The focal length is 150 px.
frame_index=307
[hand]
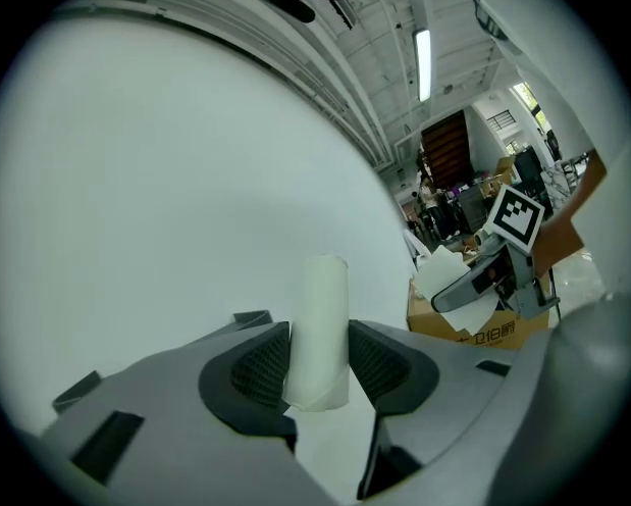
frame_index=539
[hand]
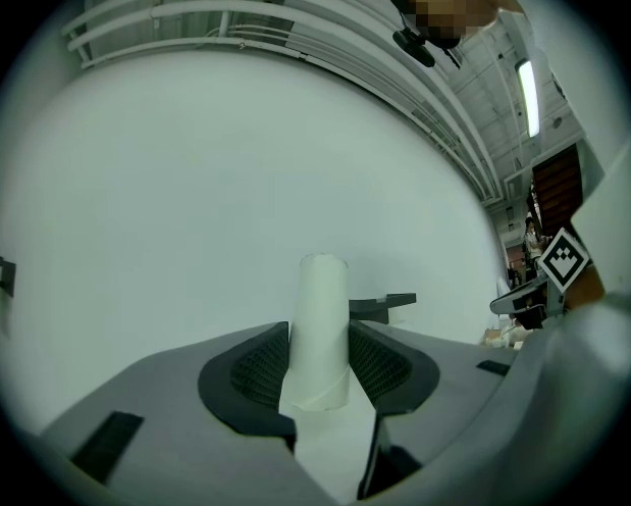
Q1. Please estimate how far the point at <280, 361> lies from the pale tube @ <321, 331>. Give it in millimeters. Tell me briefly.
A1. 32 millimeters

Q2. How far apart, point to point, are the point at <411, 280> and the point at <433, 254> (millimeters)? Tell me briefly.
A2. I'd say 228 millimeters.

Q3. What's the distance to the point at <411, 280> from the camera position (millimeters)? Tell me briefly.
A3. That's 446 millimeters.

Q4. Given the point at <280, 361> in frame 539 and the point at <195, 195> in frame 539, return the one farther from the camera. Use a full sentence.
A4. The point at <195, 195> in frame 539 is the more distant one.

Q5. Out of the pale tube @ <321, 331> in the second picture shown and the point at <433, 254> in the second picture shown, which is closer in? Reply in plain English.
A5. The pale tube @ <321, 331> in the second picture shown, it seems.

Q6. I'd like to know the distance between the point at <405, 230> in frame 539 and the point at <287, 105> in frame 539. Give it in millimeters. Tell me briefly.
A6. Roughly 636 millimeters in a straight line.

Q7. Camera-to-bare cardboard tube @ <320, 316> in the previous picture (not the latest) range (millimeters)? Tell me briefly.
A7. Roughly 96 millimeters from the viewpoint.

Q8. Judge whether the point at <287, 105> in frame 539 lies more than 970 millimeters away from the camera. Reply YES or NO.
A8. NO

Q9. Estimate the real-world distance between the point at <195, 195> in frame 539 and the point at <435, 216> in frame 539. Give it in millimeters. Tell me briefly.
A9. Estimated: 951 millimeters.

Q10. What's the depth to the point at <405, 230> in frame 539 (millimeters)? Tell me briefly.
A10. About 492 millimeters from the camera.

